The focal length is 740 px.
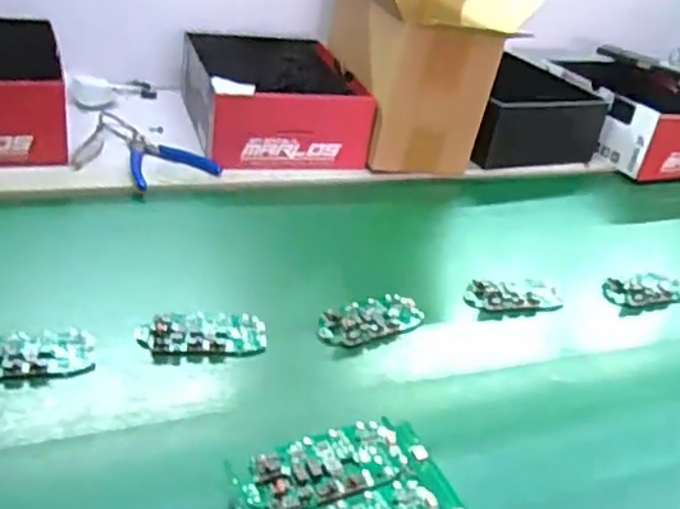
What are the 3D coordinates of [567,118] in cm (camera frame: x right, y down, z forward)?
(28.6, -17.1, 94.0)

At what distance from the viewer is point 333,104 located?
818 millimetres

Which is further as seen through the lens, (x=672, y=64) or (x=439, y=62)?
(x=672, y=64)

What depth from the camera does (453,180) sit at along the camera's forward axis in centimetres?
88.4

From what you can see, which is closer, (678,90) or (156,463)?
(156,463)

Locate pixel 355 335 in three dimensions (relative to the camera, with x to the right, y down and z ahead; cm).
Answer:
(1.2, 6.5, 59.5)

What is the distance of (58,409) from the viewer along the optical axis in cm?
48.9

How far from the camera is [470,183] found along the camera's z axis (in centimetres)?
89.7

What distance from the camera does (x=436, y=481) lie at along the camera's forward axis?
43.1cm

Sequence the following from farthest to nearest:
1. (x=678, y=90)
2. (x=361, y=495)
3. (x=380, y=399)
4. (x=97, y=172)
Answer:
(x=678, y=90), (x=97, y=172), (x=380, y=399), (x=361, y=495)

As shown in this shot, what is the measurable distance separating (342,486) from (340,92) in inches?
20.82

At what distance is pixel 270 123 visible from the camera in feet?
2.636

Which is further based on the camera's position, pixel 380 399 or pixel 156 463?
pixel 380 399

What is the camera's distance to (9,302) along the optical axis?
61.4 centimetres

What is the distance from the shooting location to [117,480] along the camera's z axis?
0.447 meters

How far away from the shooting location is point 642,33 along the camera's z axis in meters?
1.329

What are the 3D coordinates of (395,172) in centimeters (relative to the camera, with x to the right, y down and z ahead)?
(6.2, -9.3, 84.2)

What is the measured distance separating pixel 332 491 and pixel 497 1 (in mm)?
657

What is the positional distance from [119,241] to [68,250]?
2.13 inches

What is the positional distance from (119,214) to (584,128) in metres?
0.587

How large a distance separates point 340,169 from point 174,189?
187mm

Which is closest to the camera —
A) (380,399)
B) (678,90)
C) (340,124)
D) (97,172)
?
(380,399)

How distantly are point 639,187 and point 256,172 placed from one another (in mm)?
520
